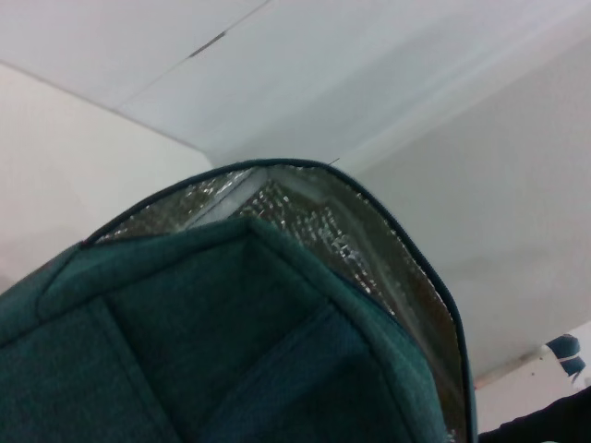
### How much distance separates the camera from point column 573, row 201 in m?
1.38 metres

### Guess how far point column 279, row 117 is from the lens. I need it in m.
0.84 metres

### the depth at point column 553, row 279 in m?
1.44 metres

